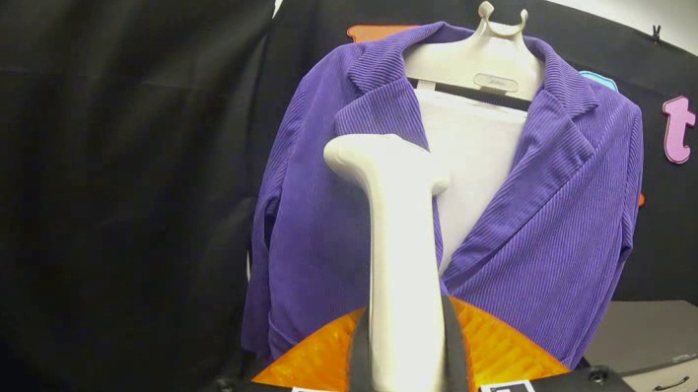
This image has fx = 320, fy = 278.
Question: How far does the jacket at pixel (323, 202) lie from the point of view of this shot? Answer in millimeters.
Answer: Roughly 336mm.

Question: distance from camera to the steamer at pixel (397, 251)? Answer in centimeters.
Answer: 12.9cm from the camera.

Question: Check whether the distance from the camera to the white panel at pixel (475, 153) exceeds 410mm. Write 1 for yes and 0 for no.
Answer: 0

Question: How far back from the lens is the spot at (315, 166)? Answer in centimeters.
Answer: About 34.0cm from the camera.

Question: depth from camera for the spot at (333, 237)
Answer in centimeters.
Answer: Approximately 33.4cm.

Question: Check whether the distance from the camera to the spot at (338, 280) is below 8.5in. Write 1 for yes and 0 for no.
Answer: 0

